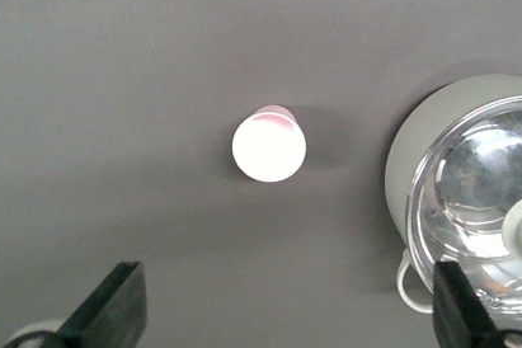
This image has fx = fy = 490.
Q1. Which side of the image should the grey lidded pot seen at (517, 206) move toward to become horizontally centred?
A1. left

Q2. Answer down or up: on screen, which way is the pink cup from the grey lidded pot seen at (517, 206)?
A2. up

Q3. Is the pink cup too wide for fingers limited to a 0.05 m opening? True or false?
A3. true

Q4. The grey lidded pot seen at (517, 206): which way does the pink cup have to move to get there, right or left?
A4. right

